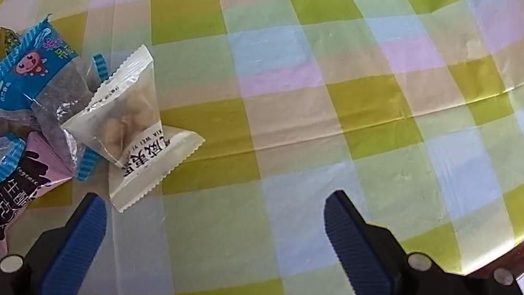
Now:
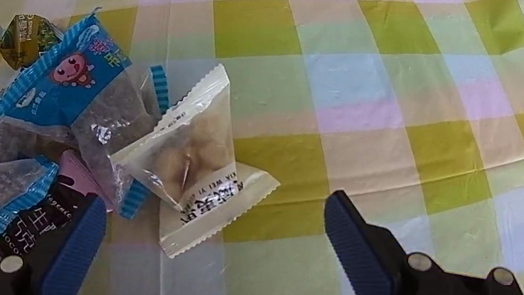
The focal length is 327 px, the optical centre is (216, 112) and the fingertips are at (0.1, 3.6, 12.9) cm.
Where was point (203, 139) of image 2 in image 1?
[136, 108]
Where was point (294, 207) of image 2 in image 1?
[221, 160]
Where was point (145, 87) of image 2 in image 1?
[90, 73]
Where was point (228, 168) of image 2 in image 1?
[154, 126]
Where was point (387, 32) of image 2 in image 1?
[308, 5]
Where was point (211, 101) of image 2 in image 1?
[139, 76]
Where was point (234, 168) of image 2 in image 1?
[160, 126]
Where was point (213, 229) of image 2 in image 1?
[152, 183]
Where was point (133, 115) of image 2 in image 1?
[79, 94]
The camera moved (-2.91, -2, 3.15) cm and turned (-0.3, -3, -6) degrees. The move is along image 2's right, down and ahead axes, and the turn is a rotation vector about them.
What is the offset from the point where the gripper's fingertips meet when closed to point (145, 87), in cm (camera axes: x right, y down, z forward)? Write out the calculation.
In image 1: (90, 73)
Lens distortion: too large to triangulate
Depth ~ 15.8 cm
Right of the camera = (x - centre x) * depth / focal length = (145 - 216) * 15.8 / 327 = -3.4 cm
Down from the camera = (y - centre y) * depth / focal length = (87 - 112) * 15.8 / 327 = -1.2 cm
From the fingertips = (right, down, depth) - fingertips = (-3.4, -1.2, 15.8) - (0.1, 3.6, 12.9) = (-3.5, -4.8, 2.9) cm
If I closed now, would that point be between the fingertips? no
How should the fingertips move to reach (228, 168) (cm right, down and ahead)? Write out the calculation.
In image 1: (154, 126)
Lens distortion: small
Corrected for the turn = (154, 126) rotated by (0.3, 3, 6) degrees = (171, 119)
Shift in x = 171 - 228 = -57 px
Pixels from centre = 171 - 216 = -45 px
Depth = (focal length * move right - pixels from centre * move ahead) / shift = (327 * (-2.91) - (-45) * 3.15) / (-57) = (-951.57 - (-141.75)) / (-57) = -809.82 / (-57) = 14.2 cm
Right of the camera = (x - centre x) * depth / focal length = (228 - 216) * 14.2 / 327 = 0.5 cm
Down from the camera = (y - centre y) * depth / focal length = (168 - 112) * 14.2 / 327 = 2.4 cm
From the fingertips = (right, down, depth) - fingertips = (0.5, 2.4, 14.2) - (0.1, 3.6, 12.9) = (0.4, -1.2, 1.3) cm
If I closed now, would that point be between the fingertips? no
